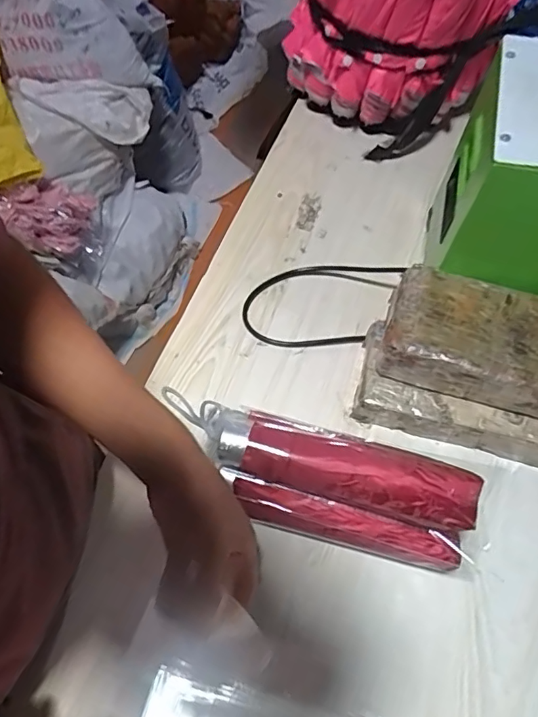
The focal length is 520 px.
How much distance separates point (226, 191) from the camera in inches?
67.24

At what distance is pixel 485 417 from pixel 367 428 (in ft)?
0.386

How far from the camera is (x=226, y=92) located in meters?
1.891

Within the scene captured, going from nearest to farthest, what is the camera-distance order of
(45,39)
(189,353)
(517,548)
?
(517,548) → (189,353) → (45,39)

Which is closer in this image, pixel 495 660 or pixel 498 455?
pixel 495 660

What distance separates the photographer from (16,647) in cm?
35.1

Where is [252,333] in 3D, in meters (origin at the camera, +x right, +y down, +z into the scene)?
(-0.022, -0.028, 0.631)

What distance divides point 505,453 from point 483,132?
1.035 ft

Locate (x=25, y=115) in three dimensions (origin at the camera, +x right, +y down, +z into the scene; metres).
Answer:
(-0.534, -0.524, 1.123)

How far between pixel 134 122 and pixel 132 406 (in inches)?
43.13

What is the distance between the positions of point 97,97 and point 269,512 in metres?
1.106

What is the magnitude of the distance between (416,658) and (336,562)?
4.24 inches

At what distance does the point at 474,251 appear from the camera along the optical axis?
1.906 ft

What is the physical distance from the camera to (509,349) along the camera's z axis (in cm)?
51.1

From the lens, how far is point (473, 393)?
528 millimetres

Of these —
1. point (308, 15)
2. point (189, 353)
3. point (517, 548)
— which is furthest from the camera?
point (308, 15)

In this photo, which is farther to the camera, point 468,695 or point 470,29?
point 470,29

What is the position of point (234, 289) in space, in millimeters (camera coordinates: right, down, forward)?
(-45, -83, 651)

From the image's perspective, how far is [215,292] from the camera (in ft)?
2.144

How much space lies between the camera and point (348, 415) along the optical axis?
1.917ft

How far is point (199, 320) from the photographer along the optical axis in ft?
2.099

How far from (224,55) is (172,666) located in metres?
1.982

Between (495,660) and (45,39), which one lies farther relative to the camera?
(45,39)
